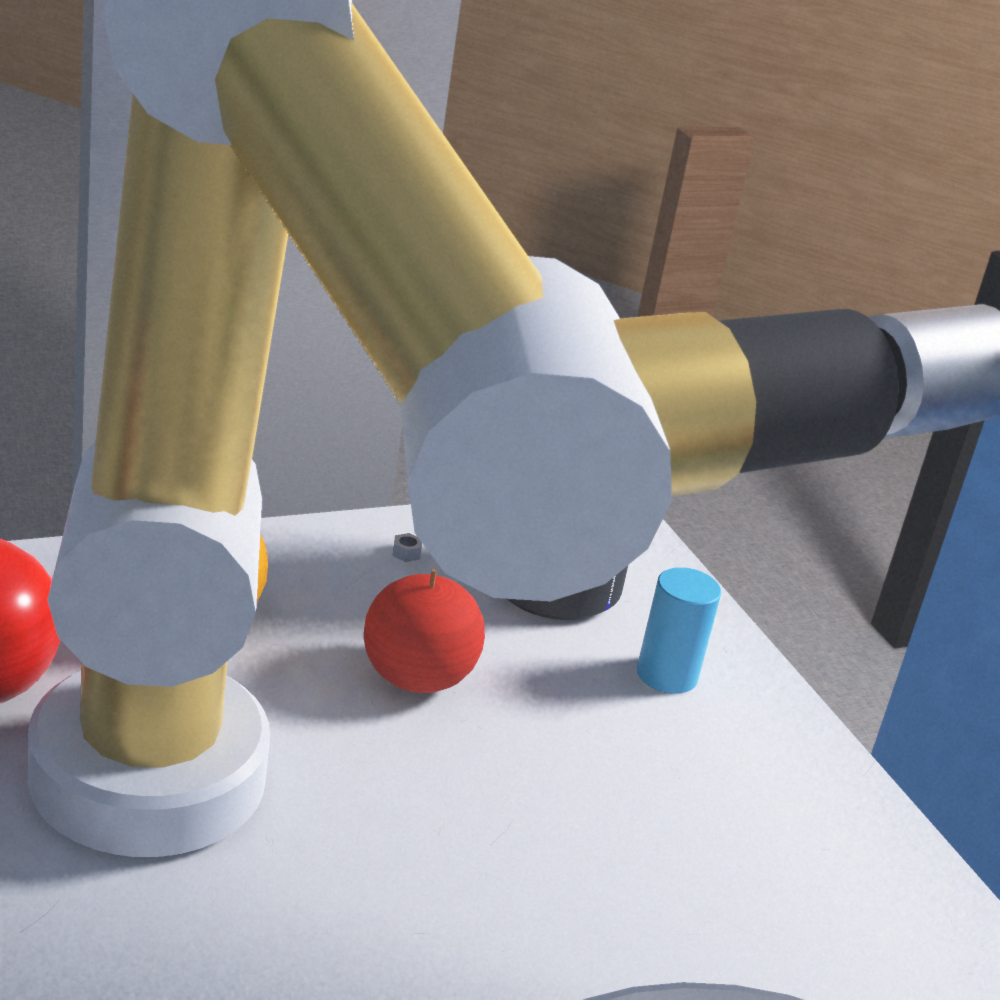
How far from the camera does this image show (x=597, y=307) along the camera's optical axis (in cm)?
53.8

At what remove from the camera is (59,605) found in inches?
25.56

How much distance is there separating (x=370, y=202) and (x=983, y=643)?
811 millimetres

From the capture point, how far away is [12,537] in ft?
7.667

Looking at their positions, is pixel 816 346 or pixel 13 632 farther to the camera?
pixel 13 632

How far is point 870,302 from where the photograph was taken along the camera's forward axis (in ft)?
10.627

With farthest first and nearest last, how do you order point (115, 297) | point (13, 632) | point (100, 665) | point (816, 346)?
1. point (13, 632)
2. point (100, 665)
3. point (115, 297)
4. point (816, 346)

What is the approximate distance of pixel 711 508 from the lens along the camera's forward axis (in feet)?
8.900

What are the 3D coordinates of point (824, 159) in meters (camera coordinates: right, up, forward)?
(0.622, 0.653, 3.164)

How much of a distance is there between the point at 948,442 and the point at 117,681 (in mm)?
1779

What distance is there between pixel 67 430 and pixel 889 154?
1595 millimetres

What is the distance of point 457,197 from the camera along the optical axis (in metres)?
0.529

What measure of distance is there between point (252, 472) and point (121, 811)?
6.05 inches

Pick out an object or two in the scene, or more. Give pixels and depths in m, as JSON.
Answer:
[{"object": "cylinder", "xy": [678, 630], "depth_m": 0.855}]

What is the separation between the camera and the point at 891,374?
0.578 meters

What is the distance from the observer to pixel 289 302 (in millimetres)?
2153

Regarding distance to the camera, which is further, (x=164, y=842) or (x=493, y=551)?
(x=164, y=842)

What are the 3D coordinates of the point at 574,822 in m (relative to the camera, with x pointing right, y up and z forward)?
(0.035, -0.152, 0.776)
